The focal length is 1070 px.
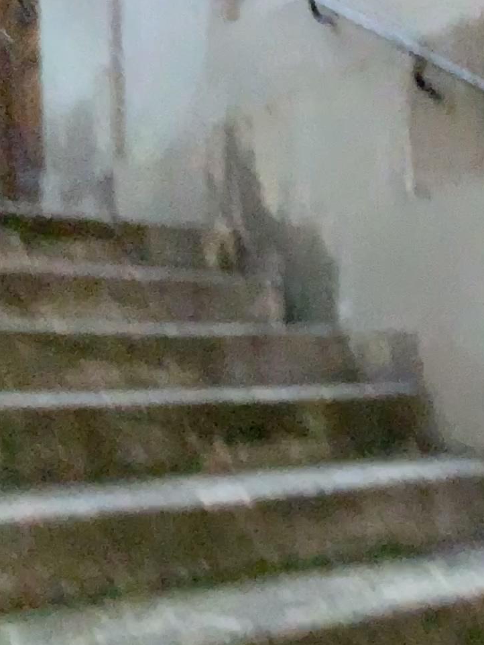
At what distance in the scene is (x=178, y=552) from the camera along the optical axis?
1.86m

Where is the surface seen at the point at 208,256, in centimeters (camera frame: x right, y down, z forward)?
(-10, -19, 322)

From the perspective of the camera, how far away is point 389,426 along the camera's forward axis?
2.65m

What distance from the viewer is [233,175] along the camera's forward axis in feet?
11.1

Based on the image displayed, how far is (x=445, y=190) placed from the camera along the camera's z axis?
99.9 inches

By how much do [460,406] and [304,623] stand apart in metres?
0.96

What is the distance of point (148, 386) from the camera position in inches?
96.9

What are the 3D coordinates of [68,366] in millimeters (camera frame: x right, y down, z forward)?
(-395, 102, 2470)

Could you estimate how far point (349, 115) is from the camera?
9.48ft

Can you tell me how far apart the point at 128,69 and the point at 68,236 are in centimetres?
107

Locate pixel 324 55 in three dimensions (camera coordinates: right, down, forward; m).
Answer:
(0.23, -0.72, 3.00)

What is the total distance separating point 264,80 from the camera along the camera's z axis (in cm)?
326

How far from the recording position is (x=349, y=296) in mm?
2891

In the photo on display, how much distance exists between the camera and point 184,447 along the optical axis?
2294 mm
